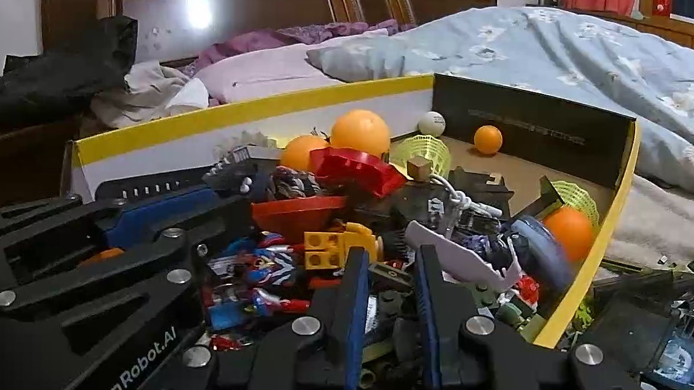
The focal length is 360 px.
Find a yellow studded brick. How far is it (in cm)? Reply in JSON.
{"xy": [322, 248], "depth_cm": 14.0}
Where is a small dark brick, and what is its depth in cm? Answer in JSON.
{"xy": [388, 274], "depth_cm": 12.2}
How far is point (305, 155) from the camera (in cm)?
22.4
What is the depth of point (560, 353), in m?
0.07
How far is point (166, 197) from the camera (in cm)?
12.9
